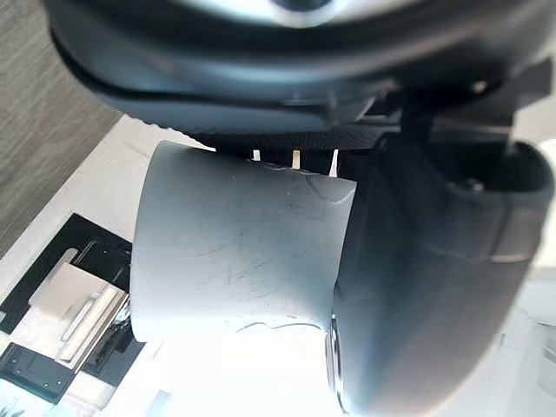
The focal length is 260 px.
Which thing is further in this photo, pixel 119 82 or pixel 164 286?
pixel 164 286

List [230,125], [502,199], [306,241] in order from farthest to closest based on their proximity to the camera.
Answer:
[306,241], [230,125], [502,199]

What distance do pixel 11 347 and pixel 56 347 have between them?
14.9cm

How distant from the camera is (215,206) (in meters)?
0.083

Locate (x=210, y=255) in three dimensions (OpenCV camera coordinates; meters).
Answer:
(-0.025, 0.011, 0.082)

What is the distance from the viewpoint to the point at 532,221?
44 millimetres

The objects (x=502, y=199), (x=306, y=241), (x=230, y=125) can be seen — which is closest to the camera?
(x=502, y=199)

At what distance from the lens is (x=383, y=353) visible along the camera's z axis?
6.1 cm

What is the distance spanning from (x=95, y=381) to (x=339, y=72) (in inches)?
63.89

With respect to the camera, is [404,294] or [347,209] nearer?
[404,294]

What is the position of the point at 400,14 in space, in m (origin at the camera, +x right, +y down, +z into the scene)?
(0.017, -0.033, 0.041)

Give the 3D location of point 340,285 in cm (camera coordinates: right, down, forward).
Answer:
(1.4, 1.9, 7.5)

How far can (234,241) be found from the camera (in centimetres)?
8.3

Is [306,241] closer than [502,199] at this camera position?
No

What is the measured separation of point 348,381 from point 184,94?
8.2 centimetres

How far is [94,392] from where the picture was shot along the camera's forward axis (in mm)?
1156

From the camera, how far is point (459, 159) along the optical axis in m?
0.045

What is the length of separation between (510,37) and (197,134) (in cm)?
7.4

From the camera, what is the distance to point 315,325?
8.4 cm

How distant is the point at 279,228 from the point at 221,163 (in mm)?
30

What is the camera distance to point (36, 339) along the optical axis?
87.3 cm

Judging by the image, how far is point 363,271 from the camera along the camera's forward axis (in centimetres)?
6.3
